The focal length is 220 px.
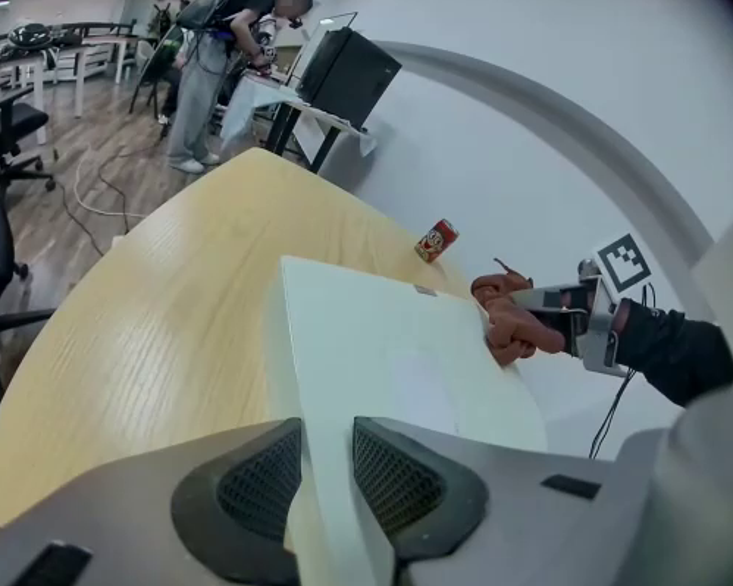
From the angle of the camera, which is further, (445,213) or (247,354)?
(445,213)

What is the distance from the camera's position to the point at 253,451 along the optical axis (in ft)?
0.210

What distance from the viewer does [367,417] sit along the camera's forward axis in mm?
105

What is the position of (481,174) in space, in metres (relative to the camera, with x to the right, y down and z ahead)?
(0.586, -0.594, 1.027)

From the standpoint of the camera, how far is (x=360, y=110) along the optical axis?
1.180m

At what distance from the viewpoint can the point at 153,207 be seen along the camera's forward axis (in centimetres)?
88.8

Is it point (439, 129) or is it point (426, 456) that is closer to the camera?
point (426, 456)

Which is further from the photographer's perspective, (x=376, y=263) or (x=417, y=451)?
(x=376, y=263)

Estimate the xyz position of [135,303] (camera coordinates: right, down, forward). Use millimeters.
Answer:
(-165, 4, 109)

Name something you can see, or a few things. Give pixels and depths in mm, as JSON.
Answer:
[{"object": "cloth", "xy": [507, 325], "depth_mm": 249}]

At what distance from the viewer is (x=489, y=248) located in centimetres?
98.5

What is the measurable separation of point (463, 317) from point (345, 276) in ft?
0.536

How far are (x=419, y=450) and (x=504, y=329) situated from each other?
228 millimetres

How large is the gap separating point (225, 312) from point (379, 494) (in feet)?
0.525

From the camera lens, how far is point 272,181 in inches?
12.80

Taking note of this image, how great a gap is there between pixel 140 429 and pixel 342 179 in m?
2.077

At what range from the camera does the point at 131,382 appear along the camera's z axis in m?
0.082

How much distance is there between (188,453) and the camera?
52mm
